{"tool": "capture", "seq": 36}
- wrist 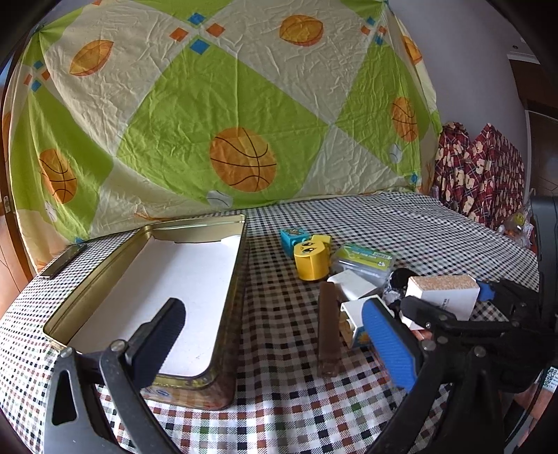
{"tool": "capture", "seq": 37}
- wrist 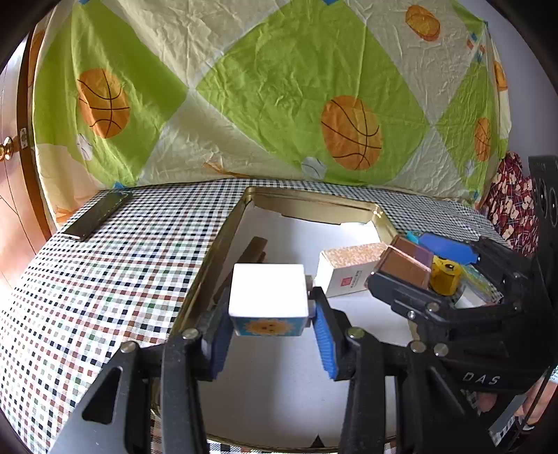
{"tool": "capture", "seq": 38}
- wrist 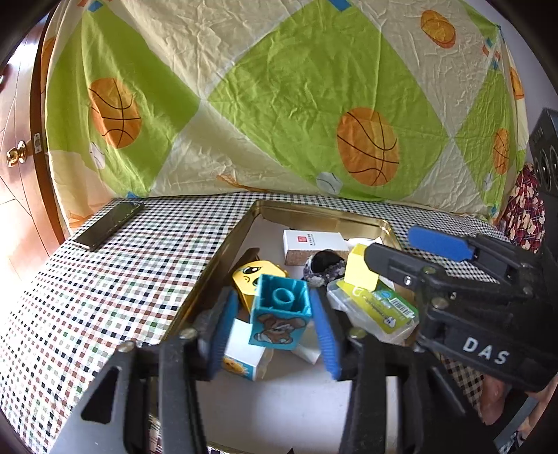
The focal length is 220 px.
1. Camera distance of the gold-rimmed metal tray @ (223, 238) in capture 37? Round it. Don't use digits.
Twenty-two centimetres
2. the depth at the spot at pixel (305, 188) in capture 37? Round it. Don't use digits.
Forty-four centimetres
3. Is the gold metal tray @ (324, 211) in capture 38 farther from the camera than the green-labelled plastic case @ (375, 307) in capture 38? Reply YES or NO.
YES
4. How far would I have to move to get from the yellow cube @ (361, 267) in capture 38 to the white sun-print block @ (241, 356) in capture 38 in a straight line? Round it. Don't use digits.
Eleven centimetres
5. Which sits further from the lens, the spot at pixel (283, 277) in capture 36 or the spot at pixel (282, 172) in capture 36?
The spot at pixel (282, 172) in capture 36
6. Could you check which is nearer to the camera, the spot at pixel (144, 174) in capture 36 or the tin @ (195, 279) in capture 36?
The tin @ (195, 279) in capture 36
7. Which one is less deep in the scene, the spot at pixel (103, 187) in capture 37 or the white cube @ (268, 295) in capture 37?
The white cube @ (268, 295) in capture 37
